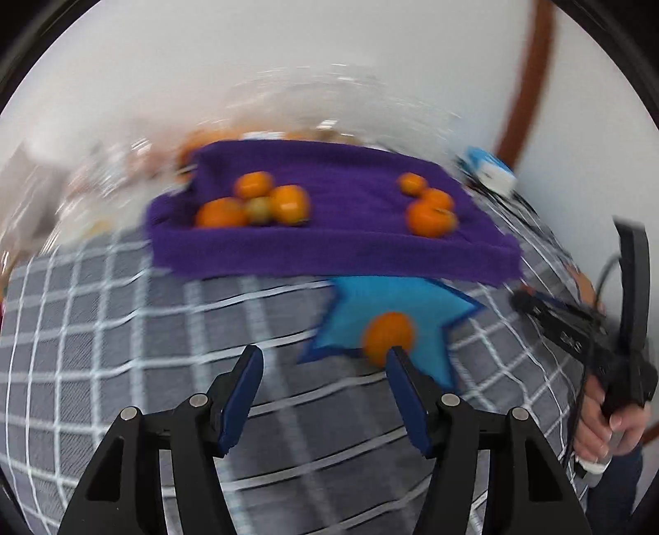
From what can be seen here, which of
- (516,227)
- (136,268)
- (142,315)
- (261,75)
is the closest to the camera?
(142,315)

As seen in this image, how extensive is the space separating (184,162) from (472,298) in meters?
0.389

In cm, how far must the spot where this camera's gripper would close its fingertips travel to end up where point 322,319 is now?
4.1

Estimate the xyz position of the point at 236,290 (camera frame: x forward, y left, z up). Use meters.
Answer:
(0.173, 0.064, -0.004)

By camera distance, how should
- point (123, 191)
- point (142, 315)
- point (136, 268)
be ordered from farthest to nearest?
point (123, 191)
point (136, 268)
point (142, 315)

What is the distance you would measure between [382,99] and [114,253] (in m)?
0.463

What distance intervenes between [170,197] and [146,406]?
0.147 meters

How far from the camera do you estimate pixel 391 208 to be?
273mm

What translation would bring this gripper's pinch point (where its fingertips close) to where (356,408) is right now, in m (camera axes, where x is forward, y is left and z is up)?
(0.001, -0.018, -0.036)

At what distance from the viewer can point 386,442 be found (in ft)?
0.391

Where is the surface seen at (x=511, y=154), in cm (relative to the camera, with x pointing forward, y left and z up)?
(49.6, -52.1, 36.9)

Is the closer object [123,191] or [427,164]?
[123,191]

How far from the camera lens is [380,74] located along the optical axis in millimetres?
350

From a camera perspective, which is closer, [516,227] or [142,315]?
[142,315]

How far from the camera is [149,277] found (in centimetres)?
16.4

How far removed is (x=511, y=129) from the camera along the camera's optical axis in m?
0.450

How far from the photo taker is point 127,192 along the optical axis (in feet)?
0.674

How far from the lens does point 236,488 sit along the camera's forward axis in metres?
0.091

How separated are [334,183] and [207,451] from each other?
0.972 ft

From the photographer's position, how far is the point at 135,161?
0.209 metres

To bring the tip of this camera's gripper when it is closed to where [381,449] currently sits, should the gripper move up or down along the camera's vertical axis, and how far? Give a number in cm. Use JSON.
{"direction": "down", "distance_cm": 5.6}

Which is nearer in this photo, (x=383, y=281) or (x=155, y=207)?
(x=155, y=207)

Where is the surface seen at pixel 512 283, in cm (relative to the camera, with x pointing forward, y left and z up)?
(23.4, -21.4, 0.2)

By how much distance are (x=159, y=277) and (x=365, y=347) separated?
0.525 feet

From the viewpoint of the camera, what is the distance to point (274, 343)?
15.3 centimetres

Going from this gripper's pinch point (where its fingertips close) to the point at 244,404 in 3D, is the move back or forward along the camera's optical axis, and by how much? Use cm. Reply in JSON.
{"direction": "back", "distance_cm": 5.1}

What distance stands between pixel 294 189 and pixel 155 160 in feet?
0.597
